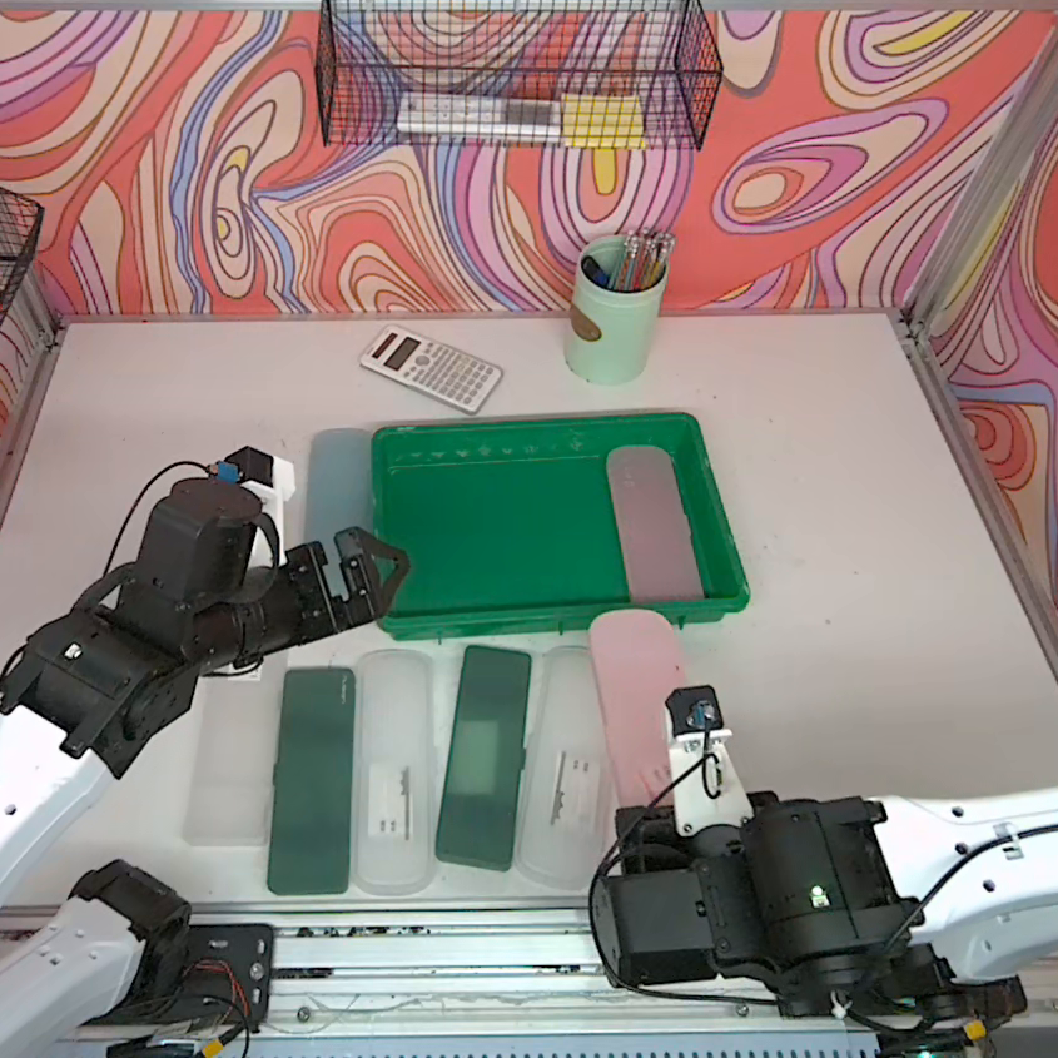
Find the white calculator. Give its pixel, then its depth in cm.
(430, 368), 115.8 cm
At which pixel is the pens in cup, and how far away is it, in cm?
(639, 264), 107.1 cm
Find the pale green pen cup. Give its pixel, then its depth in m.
(612, 333), 1.098 m
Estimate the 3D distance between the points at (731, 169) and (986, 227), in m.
0.328
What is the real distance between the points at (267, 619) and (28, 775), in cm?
18.1
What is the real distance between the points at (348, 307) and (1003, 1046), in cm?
101.2
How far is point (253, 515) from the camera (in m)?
0.562
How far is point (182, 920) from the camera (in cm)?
68.1
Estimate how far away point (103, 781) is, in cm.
48.7
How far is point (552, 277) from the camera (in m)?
1.229
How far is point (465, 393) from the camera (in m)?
1.136
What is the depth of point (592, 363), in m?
1.173
